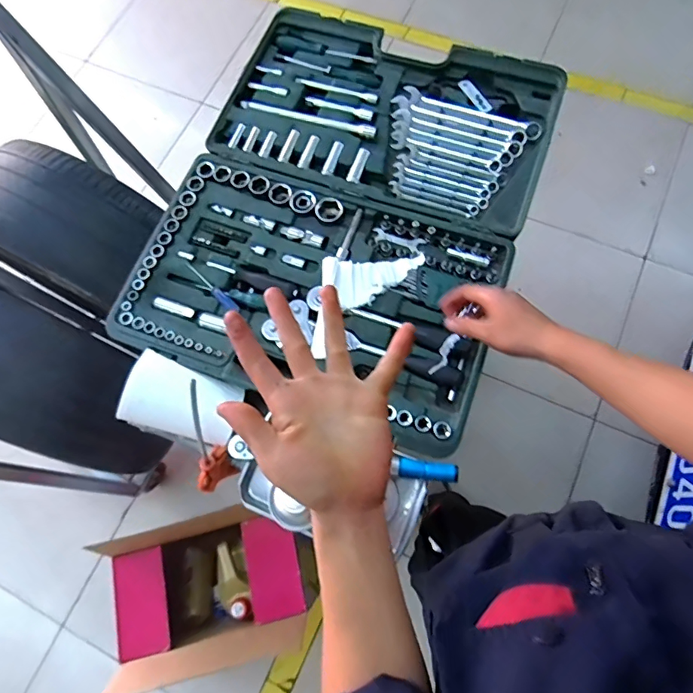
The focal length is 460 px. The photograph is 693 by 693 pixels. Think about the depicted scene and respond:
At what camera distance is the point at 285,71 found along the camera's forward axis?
80.3cm

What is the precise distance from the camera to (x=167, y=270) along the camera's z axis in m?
0.713

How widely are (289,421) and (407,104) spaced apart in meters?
0.647

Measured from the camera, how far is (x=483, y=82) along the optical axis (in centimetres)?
77.6

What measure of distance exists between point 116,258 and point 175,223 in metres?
0.249

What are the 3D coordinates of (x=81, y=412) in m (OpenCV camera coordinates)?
(-0.498, 0.124, 0.877)

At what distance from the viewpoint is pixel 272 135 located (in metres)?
0.755

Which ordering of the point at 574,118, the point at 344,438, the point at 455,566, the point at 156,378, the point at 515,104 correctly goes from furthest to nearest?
the point at 574,118 > the point at 515,104 > the point at 156,378 > the point at 455,566 > the point at 344,438

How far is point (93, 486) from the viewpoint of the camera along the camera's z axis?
1.246 m

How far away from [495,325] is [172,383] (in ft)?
1.480

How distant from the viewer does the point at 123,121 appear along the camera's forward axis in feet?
5.936

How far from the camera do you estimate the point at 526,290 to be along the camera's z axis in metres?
1.612

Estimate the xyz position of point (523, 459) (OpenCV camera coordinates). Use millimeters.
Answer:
(683, 436, 1768)

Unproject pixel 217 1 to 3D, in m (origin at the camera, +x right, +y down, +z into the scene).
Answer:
(-0.559, -1.492, 1.968)

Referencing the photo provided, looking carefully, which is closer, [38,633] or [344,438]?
[344,438]

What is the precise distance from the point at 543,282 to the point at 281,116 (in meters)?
1.162

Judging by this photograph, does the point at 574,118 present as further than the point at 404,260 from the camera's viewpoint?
Yes

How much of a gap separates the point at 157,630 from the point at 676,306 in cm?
176.9

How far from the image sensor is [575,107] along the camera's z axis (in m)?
1.687

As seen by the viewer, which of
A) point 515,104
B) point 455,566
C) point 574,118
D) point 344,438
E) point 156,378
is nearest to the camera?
point 344,438

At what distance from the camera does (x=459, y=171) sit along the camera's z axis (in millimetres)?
729

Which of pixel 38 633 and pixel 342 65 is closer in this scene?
pixel 342 65

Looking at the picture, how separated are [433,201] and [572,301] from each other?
42.94 inches
